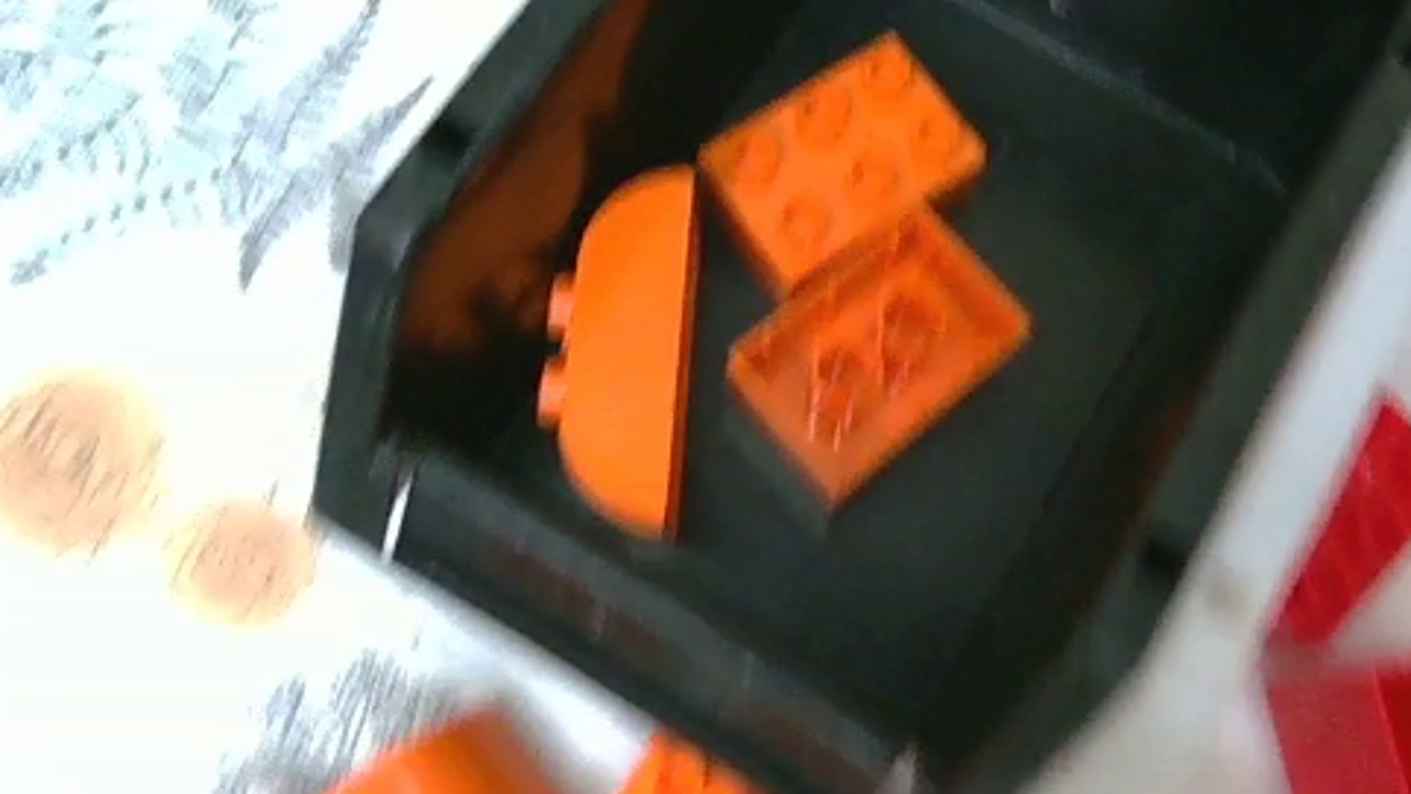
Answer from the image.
In this image, is the orange lego seen at column 867, row 145 narrower than 2 cm?
Nope
Length of the straight line joining the orange lego seen at column 867, row 145 and the black bin seen at column 1187, row 10?
6.8 cm
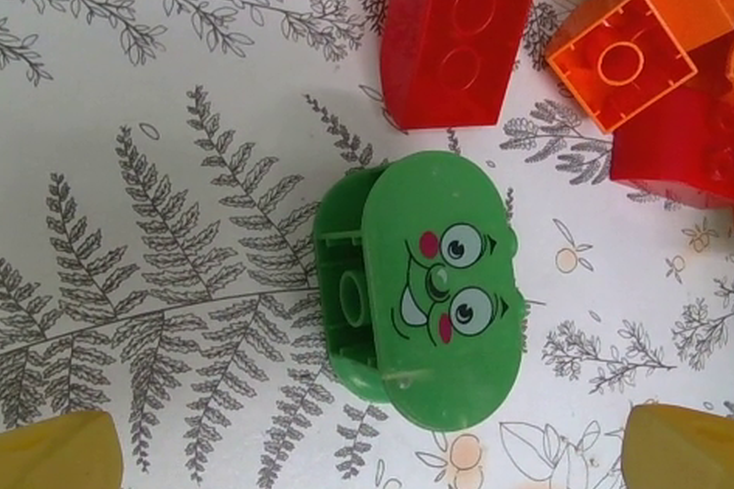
In this image, is the green face brick seen at column 424, row 306 narrower than 2 cm?
Nope
